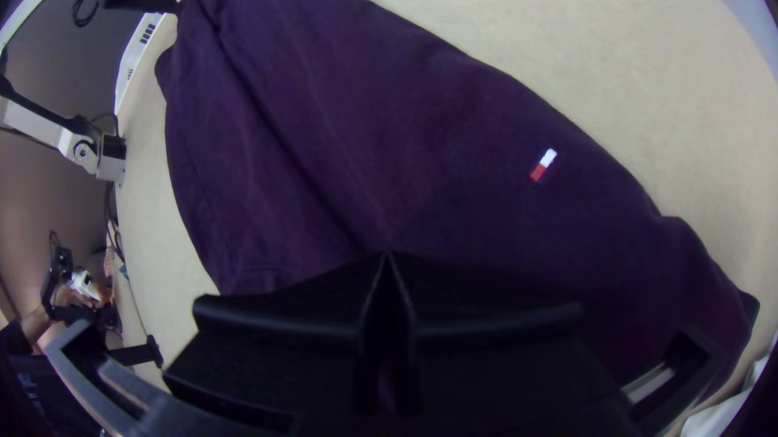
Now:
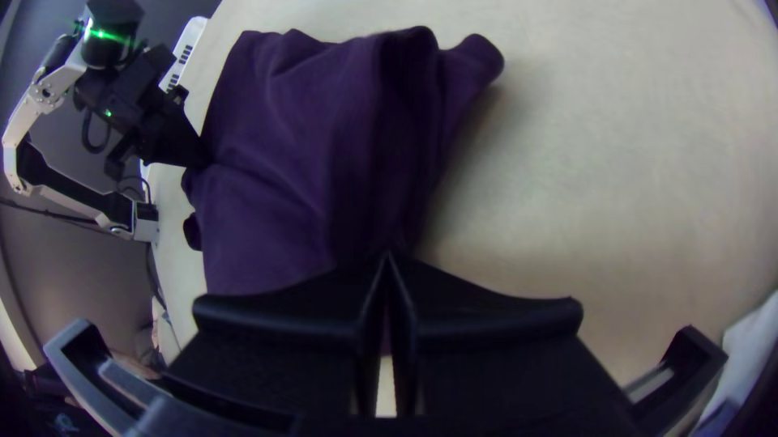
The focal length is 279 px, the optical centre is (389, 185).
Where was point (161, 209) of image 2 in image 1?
[130, 144]
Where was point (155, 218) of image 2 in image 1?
[122, 155]
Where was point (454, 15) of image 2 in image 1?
[593, 54]
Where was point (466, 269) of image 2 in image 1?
hidden
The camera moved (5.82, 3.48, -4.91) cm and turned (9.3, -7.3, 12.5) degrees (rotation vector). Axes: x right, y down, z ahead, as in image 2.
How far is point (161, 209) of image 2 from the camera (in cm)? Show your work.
Match in image 1: (130, 144)
Lens distortion: too large to triangulate
Depth ≈ 42.1 cm
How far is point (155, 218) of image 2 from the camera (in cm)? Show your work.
Match in image 1: (122, 155)
Lens distortion: too large to triangulate
Depth ≈ 42.8 cm
